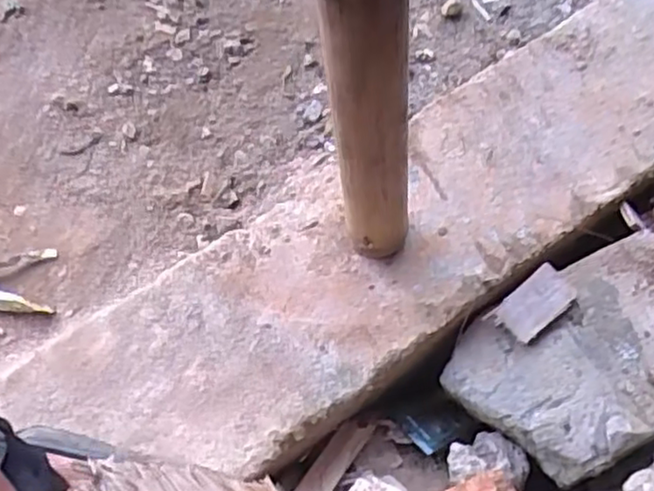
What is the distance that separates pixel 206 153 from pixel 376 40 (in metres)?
0.449

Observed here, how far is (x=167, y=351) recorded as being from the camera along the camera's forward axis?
74.5 cm

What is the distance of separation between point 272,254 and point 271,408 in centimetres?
17.5

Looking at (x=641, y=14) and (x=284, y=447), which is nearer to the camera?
(x=284, y=447)

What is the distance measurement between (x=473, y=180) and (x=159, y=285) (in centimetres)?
37.9

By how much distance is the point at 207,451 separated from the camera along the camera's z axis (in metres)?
0.689

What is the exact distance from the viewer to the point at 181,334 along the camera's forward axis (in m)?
0.753

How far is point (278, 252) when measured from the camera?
0.794m

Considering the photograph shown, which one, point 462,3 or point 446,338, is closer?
point 446,338

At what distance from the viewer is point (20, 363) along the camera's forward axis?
756 mm

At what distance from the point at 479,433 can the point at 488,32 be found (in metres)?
0.573

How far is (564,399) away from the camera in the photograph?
721 millimetres

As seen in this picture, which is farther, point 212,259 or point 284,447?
point 212,259

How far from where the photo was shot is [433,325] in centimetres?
73.1

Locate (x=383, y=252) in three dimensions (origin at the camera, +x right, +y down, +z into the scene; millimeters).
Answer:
(61, 8, 751)

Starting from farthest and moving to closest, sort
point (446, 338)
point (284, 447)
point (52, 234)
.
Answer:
point (52, 234)
point (446, 338)
point (284, 447)

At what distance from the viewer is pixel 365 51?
517 millimetres

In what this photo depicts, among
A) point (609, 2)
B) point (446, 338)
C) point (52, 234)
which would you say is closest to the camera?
point (446, 338)

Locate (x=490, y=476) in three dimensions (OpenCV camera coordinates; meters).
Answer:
(0.167, 0.236, 0.708)

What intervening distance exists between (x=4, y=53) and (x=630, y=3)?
85.9 centimetres

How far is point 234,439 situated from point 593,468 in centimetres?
36.7

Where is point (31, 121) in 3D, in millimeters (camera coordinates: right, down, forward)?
(-384, -162, 935)

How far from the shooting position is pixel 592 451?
0.700 meters
